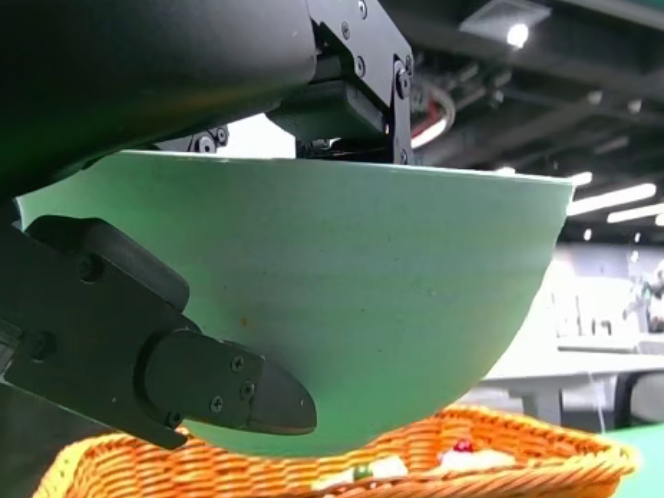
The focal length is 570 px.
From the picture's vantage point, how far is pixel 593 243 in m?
5.826

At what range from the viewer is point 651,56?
439.7 centimetres

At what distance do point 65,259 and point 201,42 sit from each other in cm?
4.1

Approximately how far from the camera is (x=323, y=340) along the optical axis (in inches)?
5.87

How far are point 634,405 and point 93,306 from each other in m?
1.896

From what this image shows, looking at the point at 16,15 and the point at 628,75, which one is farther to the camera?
the point at 628,75

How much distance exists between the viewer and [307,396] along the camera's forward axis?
0.148m

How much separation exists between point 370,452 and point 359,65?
326mm

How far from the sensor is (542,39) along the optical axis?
4080 mm

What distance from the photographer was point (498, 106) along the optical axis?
5.218 metres

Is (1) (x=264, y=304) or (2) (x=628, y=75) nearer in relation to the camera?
(1) (x=264, y=304)

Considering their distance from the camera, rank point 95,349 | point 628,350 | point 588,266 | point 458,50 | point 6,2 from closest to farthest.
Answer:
point 6,2, point 95,349, point 628,350, point 458,50, point 588,266

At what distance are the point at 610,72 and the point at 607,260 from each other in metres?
2.203

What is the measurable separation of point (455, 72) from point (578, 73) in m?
0.972

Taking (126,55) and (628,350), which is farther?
(628,350)

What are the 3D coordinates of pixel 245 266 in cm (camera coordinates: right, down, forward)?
(-2.1, 0.4, 14.0)

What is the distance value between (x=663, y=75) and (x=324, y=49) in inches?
206.47

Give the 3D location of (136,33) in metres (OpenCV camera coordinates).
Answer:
(-0.025, -0.027, 0.070)

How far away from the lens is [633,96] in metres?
4.784

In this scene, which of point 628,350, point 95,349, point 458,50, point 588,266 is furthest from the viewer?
point 588,266

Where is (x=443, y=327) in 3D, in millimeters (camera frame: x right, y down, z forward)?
(32, 23, 162)

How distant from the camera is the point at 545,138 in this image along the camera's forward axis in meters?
5.507

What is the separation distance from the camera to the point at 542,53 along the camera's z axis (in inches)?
162.80
